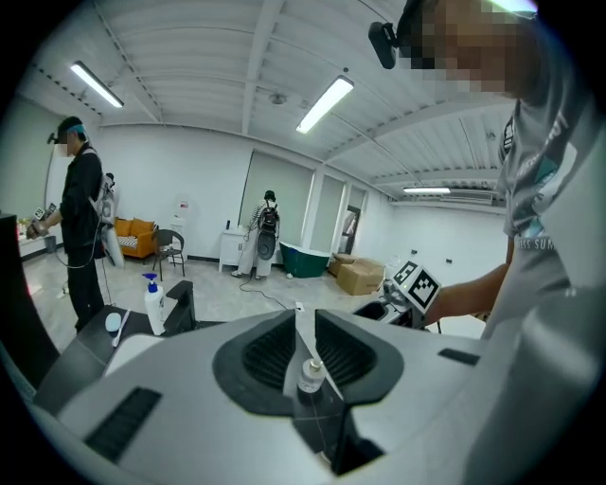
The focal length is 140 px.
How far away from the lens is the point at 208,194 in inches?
94.34

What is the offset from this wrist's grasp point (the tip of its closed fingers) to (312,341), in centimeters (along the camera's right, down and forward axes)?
(9.1, 95.6, 117.9)

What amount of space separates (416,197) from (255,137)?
470.2cm

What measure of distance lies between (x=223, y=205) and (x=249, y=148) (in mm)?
1289

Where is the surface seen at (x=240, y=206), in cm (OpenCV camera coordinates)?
(-127.0, -72.7, 274.7)

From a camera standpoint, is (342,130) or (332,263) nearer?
(342,130)

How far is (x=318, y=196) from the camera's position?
3.371 meters

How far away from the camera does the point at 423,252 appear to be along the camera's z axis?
11.546 ft

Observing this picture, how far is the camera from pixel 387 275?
12.824 feet

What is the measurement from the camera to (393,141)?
6.154 ft

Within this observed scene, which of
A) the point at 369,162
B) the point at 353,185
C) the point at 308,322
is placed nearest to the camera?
the point at 308,322

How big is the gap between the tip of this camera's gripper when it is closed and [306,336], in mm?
1543

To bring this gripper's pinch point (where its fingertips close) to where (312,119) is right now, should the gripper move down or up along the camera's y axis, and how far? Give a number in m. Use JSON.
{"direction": "up", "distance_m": 1.615}

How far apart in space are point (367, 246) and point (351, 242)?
55.5cm

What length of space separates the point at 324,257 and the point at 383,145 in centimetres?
247.5

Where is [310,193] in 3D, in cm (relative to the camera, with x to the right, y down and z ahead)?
(16.7, -118.3, 335.9)

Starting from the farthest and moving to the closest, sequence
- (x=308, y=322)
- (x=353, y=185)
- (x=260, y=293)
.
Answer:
1. (x=353, y=185)
2. (x=260, y=293)
3. (x=308, y=322)

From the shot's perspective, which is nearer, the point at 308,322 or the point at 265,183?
the point at 308,322

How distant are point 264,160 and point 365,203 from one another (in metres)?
3.037

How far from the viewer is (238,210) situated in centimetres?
271.4

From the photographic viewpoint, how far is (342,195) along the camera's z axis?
375.7cm

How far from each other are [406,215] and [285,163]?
4.077 metres

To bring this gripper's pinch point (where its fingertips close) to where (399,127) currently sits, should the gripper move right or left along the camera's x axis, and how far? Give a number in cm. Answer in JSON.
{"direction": "right", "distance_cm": 124.1}

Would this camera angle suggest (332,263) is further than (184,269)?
Yes

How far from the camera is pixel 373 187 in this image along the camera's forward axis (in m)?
3.980

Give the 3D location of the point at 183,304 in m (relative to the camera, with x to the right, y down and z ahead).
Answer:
(-0.356, 0.185, 0.333)

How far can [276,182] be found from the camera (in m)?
3.004
